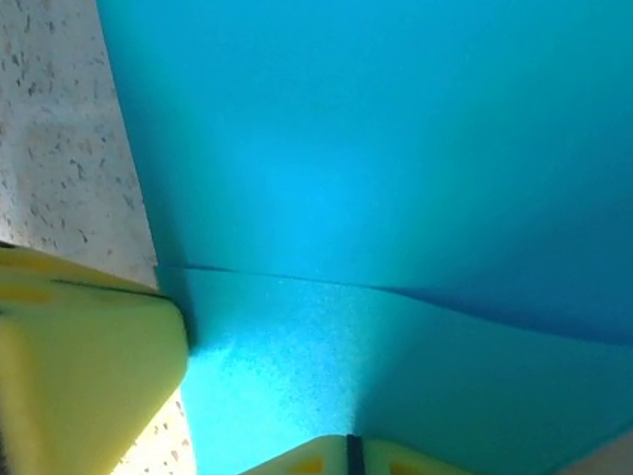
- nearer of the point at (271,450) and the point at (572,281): the point at (572,281)
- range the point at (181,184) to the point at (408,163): 0.047 meters
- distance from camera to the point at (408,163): 0.074 meters
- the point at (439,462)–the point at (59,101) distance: 0.103 meters
